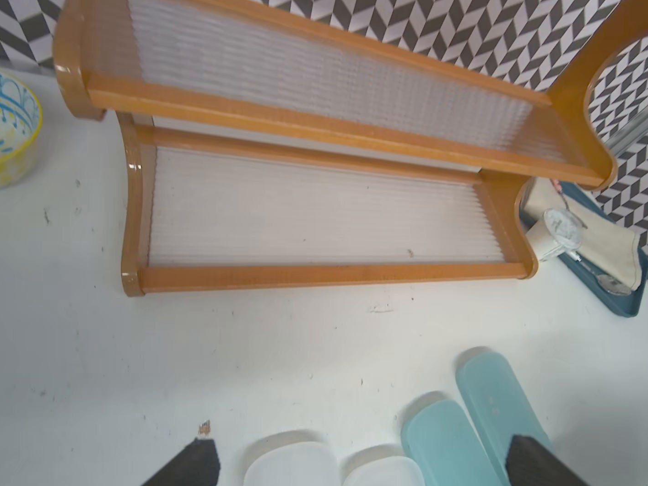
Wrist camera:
the spot at (82, 283)/the spot at (599, 393) farther from lens - The spot at (599, 393)
point-to-point distance the spot at (599, 393)–the spot at (601, 10) - 51.8 cm
the spot at (202, 358) depth estimate - 27.7 cm
the spot at (189, 282) distance from viewpoint - 28.6 cm
point-to-point distance the spot at (189, 282)–the spot at (202, 358) - 6.5 cm
the spot at (232, 406) to the spot at (82, 283) straight line - 16.6 cm
the spot at (614, 165) z-depth - 33.5 cm
the spot at (232, 406) observed depth - 26.3 cm
